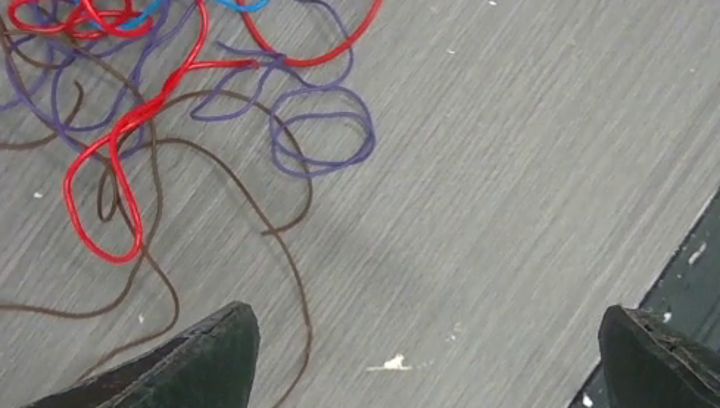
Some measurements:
<question>At what distance from the camera does the spot at pixel column 413, row 349 appear?</question>
<answer>33.7 cm.</answer>
<question>Estimate depth: the spot at pixel column 647, row 11.</question>
<answer>34.5 cm.</answer>
<question>Compute the depth of the spot at pixel column 2, row 383 in camera coordinates.</question>
<answer>31.7 cm.</answer>
<question>I need to know if the spot at pixel column 387, row 395 is closer than 78 cm to the camera. Yes or no?</question>
<answer>Yes.</answer>
<question>How far away from the viewer does the spot at pixel column 551, row 407 sit?</question>
<answer>34.6 cm.</answer>
